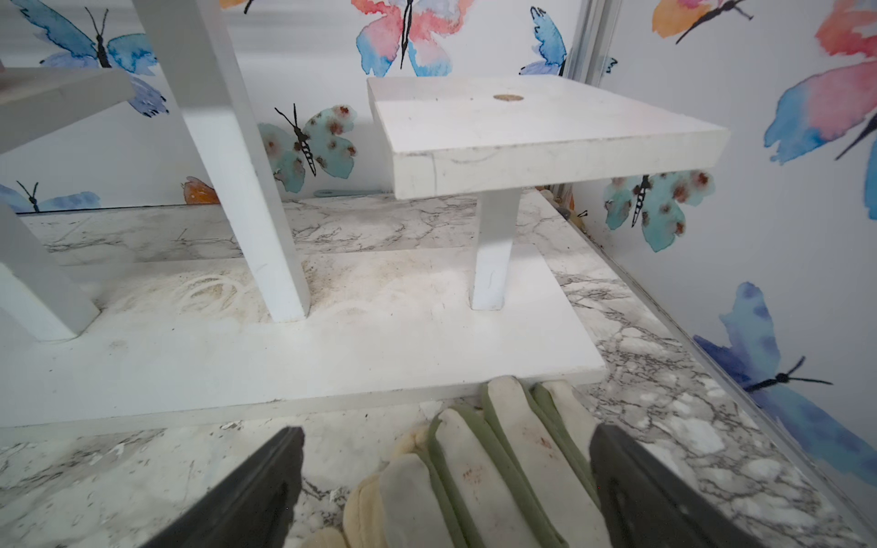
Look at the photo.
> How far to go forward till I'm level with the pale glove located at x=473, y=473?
3.8 cm
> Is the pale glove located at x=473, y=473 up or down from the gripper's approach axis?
down
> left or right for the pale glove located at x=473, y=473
right
